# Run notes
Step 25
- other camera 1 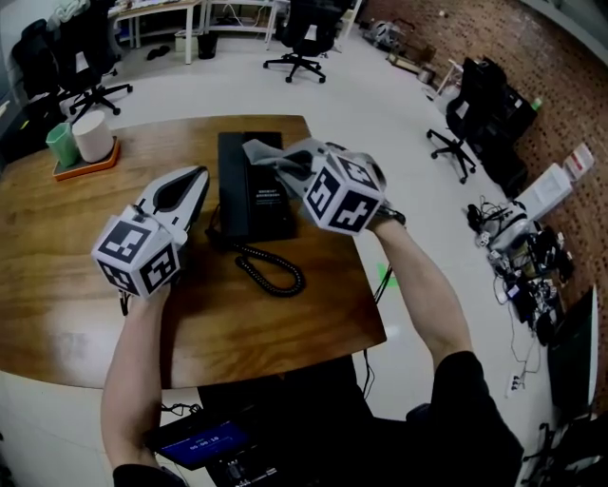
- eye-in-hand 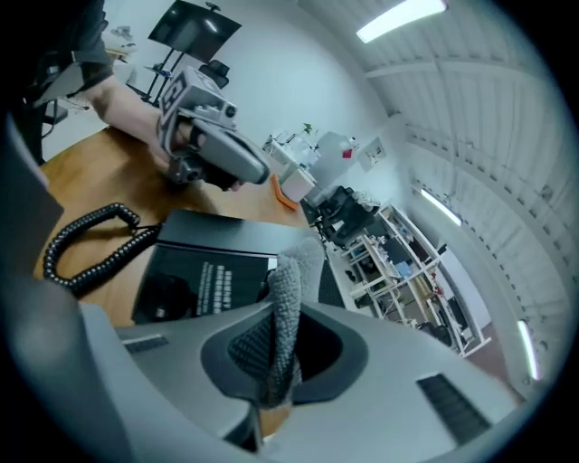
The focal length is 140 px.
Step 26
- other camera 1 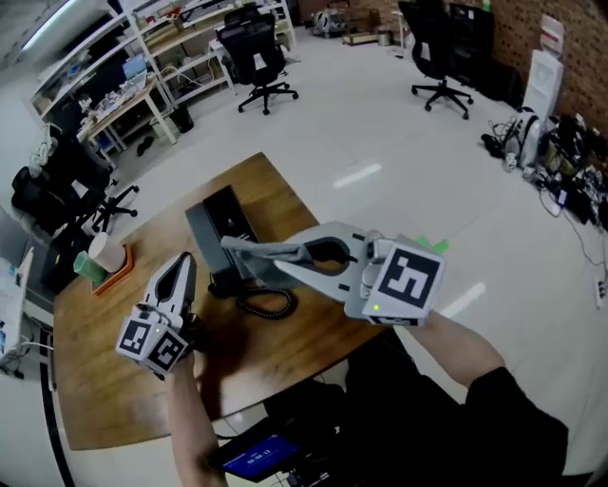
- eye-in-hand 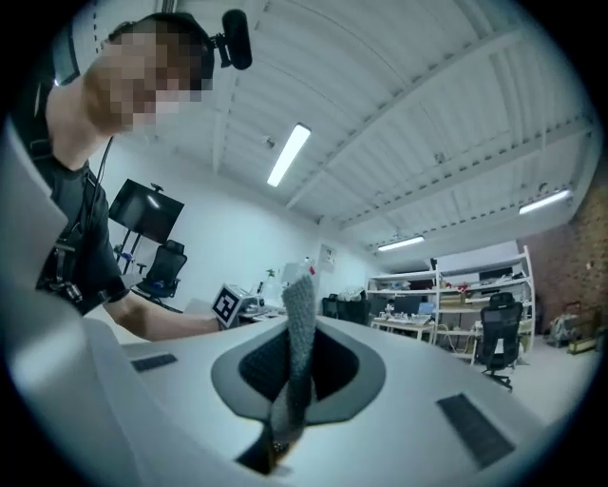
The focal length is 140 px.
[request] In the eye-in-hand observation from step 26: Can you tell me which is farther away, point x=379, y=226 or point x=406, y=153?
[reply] point x=379, y=226
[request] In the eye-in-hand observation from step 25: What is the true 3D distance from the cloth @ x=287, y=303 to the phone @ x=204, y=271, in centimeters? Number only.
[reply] 7.6
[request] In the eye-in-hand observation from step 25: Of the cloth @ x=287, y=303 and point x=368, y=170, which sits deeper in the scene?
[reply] point x=368, y=170
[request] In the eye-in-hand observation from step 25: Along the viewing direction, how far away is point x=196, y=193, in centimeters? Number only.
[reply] 20.4
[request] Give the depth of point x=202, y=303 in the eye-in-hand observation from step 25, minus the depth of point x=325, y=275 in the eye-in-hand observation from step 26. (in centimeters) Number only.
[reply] -319.2
